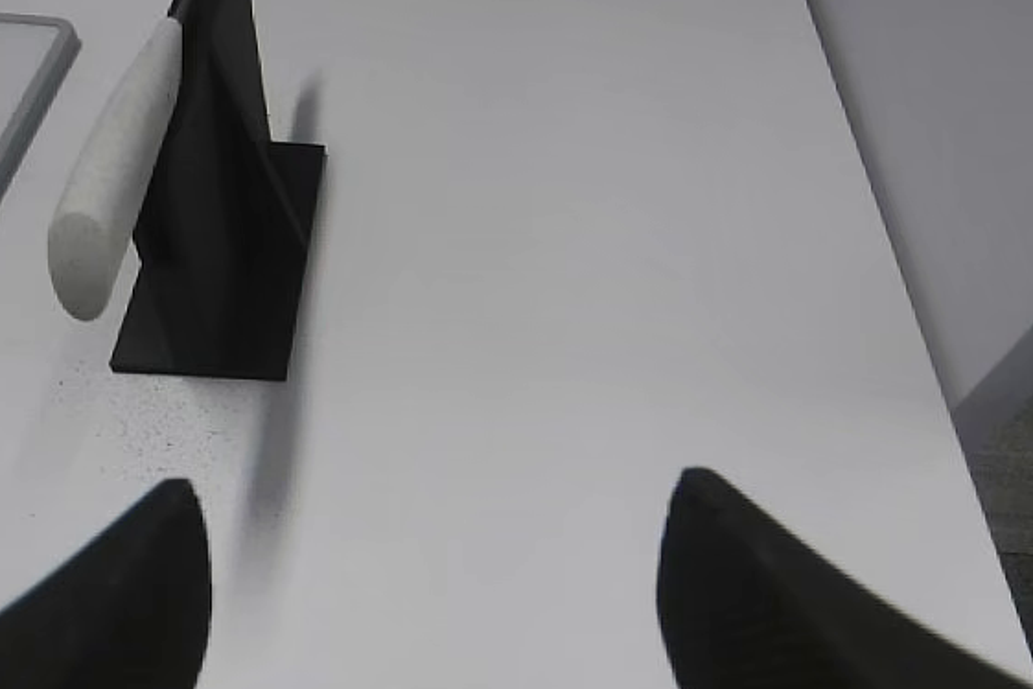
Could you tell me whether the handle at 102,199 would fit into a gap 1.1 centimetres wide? No
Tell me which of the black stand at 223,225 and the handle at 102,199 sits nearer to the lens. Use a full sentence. Looking at the black stand at 223,225 and the handle at 102,199, what sits nearer the lens is the handle.
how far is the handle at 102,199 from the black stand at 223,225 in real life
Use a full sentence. The Euclidean distance from the black stand at 223,225 to the handle at 102,199 measures 12.7 centimetres.
